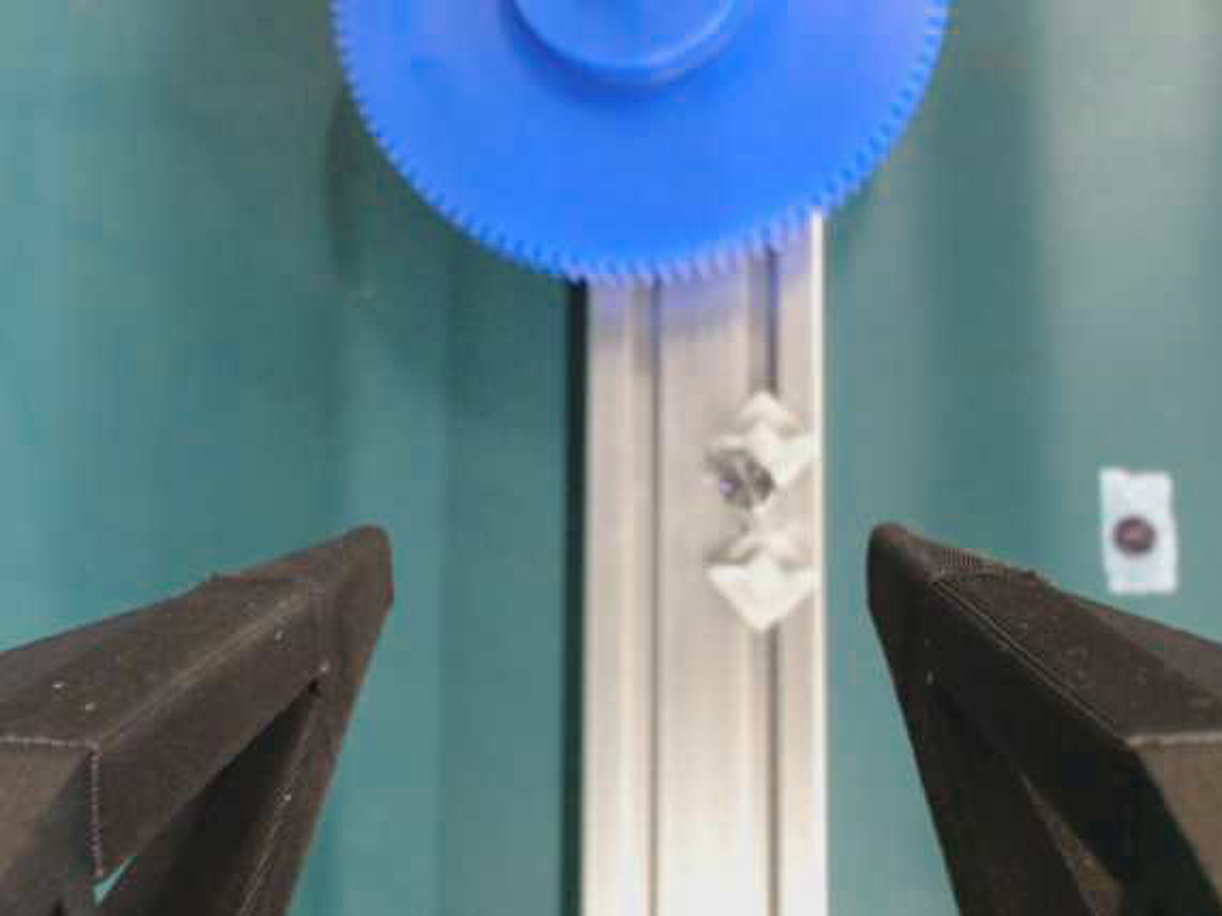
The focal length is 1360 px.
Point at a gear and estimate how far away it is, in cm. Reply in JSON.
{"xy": [611, 140], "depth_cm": 36.2}
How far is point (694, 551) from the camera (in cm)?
38.2
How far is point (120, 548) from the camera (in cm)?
42.1
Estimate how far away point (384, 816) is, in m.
0.398
